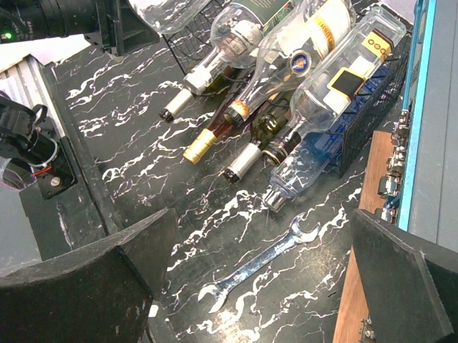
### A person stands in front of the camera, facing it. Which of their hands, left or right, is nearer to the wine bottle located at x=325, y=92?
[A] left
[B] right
A

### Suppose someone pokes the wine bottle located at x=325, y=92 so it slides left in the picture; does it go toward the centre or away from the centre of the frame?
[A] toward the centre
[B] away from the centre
A

